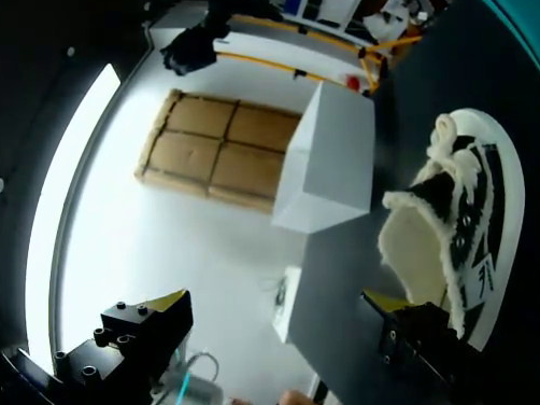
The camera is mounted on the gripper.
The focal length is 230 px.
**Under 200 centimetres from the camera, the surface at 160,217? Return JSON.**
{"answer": true}

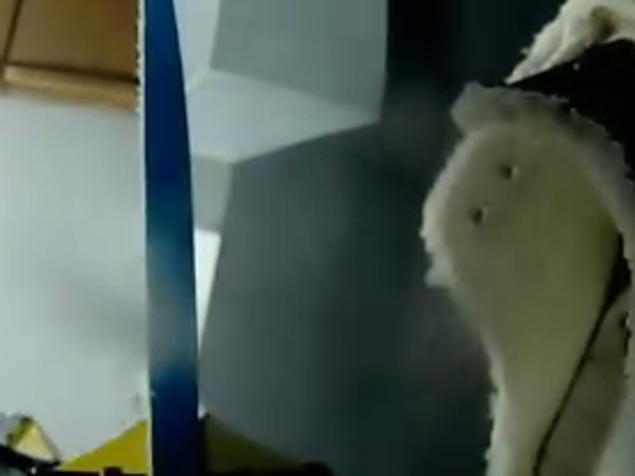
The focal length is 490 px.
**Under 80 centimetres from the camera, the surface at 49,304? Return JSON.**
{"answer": false}

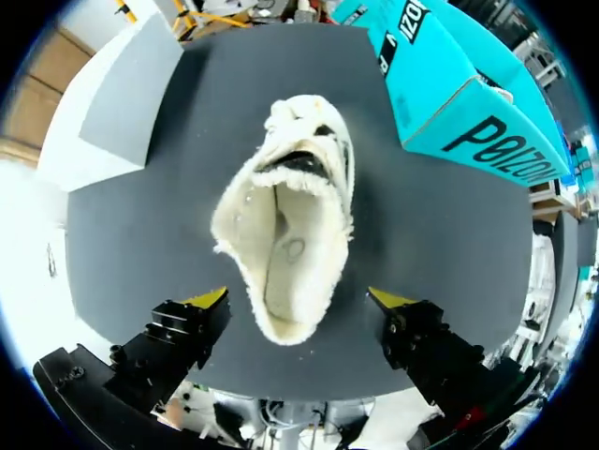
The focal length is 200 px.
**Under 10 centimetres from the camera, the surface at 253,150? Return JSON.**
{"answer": false}

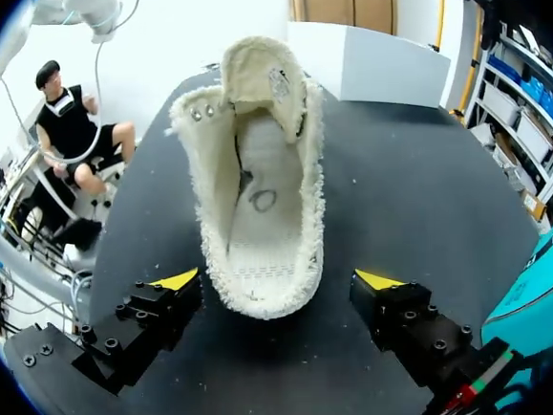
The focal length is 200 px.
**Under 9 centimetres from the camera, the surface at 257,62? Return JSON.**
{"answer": false}

